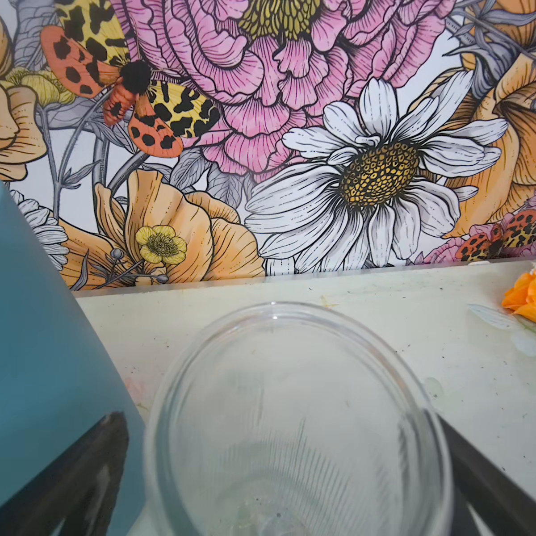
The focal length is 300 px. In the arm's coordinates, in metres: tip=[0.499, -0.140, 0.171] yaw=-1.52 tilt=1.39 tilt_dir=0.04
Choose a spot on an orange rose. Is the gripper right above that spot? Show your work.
Orange rose: pixel (533, 300)
Going straight down, the gripper lands: below the image
Gap right in the image ≈ 0.325 m
Gap up in the image ≈ 0.216 m
Image right, in the arm's axes = (cos(yaw), sin(yaw)) = (cos(-1.52), sin(-1.52)) = (0.051, -0.999)
Image up, in the arm's axes = (-sin(yaw), cos(yaw)) = (0.999, 0.051)
Move = gap right · image right + gap up · image up = 0.325 · (0.051, -0.999) + 0.216 · (0.999, 0.051) = (0.232, -0.314) m
Target = tip + move = (0.499, -0.140) + (0.232, -0.314) = (0.731, -0.454) m
Length of the move = √(0.232² + (-0.314)²) = 0.390 m
Lined up (within 0.02 m)? 0.390 ≥ 0.02, so no
